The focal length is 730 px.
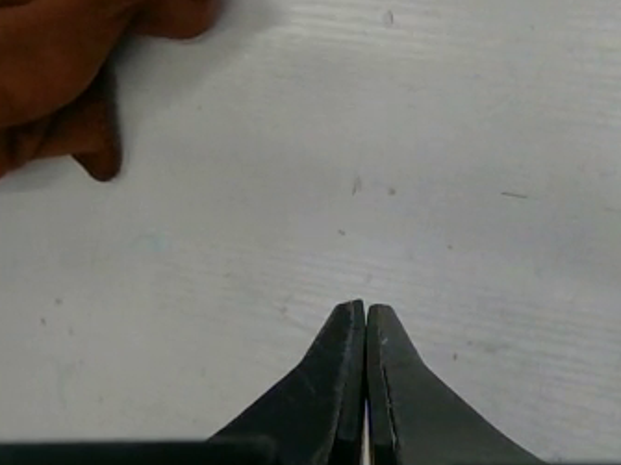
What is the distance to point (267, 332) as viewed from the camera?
0.315 m

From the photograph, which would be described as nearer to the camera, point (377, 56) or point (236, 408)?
point (377, 56)

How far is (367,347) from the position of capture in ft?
0.382

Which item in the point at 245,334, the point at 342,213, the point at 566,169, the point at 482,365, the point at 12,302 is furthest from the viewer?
the point at 12,302

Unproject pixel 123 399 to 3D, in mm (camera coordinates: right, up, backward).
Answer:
(-89, -80, -356)

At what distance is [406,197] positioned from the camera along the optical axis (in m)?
0.280

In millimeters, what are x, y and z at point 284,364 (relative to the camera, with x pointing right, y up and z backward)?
(-11, -56, -313)

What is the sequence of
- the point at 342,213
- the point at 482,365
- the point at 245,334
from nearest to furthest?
1. the point at 482,365
2. the point at 342,213
3. the point at 245,334

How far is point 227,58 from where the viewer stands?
1.021 feet

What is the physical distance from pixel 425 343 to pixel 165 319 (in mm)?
124

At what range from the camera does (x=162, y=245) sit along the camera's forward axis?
33.6cm

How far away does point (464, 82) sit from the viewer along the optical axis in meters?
0.266

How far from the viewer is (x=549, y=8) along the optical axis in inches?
9.81

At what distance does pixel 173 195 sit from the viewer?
13.01 inches

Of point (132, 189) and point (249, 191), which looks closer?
point (249, 191)

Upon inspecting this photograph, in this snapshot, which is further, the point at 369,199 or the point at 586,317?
the point at 369,199

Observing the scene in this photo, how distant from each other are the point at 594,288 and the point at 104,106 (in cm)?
22.3

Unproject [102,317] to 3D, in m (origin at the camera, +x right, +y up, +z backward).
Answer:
(-0.098, -0.041, -0.357)

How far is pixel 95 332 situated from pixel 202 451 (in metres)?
0.342

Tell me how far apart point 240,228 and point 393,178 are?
2.90 inches

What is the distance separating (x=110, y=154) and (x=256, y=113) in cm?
7.5

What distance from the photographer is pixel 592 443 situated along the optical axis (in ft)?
0.843
